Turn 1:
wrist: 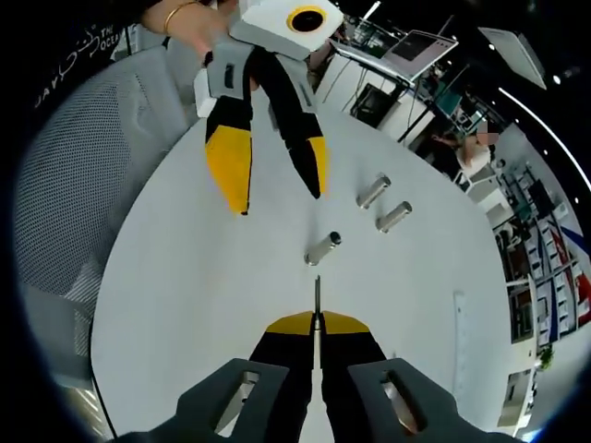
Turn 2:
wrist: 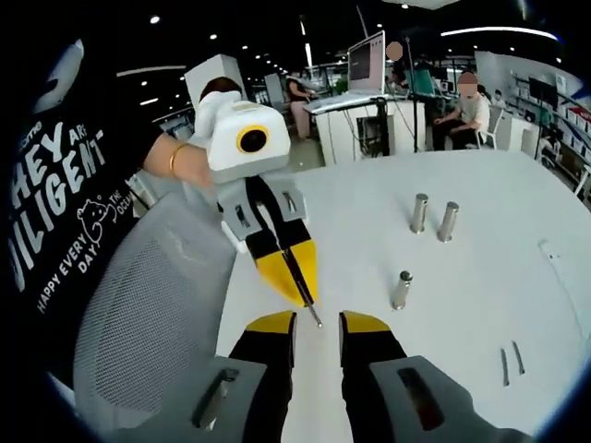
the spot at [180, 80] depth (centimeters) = 302
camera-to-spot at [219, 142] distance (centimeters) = 13
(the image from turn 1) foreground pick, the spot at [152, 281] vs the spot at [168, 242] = spot at [152, 281]
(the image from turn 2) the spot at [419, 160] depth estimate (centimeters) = 47
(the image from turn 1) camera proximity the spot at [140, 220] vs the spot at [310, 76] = spot at [140, 220]
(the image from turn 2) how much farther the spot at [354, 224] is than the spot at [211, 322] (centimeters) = 7
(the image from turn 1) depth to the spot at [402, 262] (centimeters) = 29
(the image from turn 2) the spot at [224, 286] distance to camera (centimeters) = 31
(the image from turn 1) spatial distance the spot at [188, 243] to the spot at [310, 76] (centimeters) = 351
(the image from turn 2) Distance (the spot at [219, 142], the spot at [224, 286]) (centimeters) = 26
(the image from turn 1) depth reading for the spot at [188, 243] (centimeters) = 19
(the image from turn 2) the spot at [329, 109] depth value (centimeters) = 51
